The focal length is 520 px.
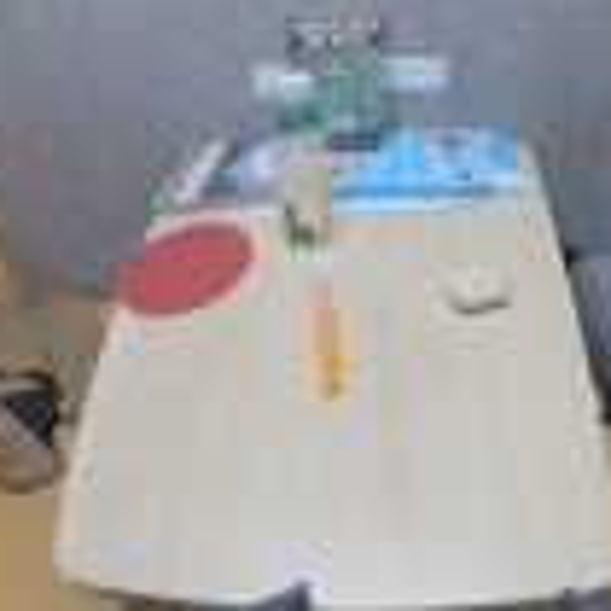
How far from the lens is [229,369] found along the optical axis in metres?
0.473

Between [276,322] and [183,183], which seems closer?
[276,322]

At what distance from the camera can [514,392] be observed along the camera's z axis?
1.317ft

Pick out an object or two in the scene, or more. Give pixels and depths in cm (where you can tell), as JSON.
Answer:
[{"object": "glass", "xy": [305, 194]}, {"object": "bag", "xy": [8, 398], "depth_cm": 79.2}, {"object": "red round disc", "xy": [183, 270], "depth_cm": 60.4}, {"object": "orange pen", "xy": [328, 334], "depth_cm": 46.6}, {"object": "pale wooden table", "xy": [357, 474], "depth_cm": 37.1}, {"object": "card stand", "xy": [340, 78], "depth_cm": 69.6}]

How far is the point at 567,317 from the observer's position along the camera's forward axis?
1.510 feet

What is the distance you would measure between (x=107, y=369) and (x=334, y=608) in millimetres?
332

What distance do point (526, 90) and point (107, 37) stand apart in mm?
690

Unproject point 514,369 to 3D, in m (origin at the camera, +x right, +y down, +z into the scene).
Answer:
(0.184, 0.056, 0.421)

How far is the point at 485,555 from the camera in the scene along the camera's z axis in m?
0.303

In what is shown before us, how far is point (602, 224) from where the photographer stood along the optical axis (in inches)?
32.73

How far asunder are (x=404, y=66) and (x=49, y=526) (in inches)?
35.28

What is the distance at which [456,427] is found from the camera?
1.267 feet

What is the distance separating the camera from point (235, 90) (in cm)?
77.2

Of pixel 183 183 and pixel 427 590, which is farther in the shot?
pixel 183 183

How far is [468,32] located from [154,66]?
49.5cm

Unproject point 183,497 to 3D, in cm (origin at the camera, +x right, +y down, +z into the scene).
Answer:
(-10.3, 14.8, 37.8)

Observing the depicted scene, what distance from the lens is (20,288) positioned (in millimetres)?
1114

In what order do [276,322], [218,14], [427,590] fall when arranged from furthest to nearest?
[218,14] > [276,322] > [427,590]
